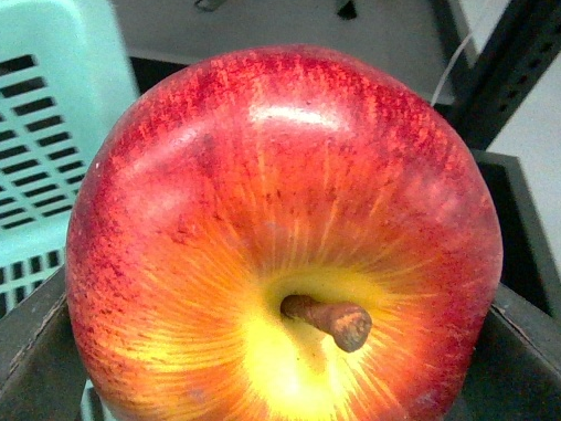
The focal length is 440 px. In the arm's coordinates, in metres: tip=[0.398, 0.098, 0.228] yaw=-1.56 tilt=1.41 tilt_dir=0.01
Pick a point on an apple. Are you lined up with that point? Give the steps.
Apple: pixel (287, 244)
Spot straight below the gripper: (266, 259)
Offset right in the image ~ -0.001 m
Offset up in the image ~ -0.022 m (as if seen from straight overhead; perspective puts the point's pixel above the landing spot)
Image right, in the arm's axes = (cos(yaw), sin(yaw)) = (cos(-1.56), sin(-1.56)) = (0.011, -1.000)
Image up, in the arm's axes = (-sin(yaw), cos(yaw)) = (1.000, 0.011)
Move = offset right * image right + offset up * image up = -0.001 * (0.011, -1.000) + (-0.022) * (1.000, 0.011) = (-0.022, 0.001) m
Target = tip + move = (0.398, 0.098) + (-0.022, 0.001) = (0.376, 0.099) m
Distance to move = sqrt((-0.022)**2 + 0.001**2) = 0.022 m
Lined up (within 0.02 m)? 0.022 >= 0.02, so no
